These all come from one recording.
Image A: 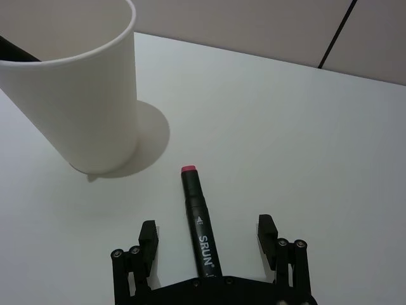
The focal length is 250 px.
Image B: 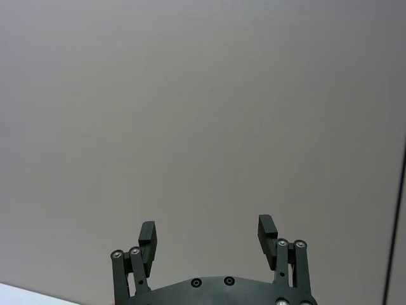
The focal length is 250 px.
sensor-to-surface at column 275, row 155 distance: 30 cm
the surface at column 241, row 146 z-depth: 31 cm
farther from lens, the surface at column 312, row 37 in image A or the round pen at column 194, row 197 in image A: the surface at column 312, row 37 in image A
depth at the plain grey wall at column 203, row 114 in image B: 31 cm
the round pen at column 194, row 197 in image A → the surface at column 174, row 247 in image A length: 4 cm
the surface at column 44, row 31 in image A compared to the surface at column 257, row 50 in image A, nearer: the surface at column 44, row 31 in image A
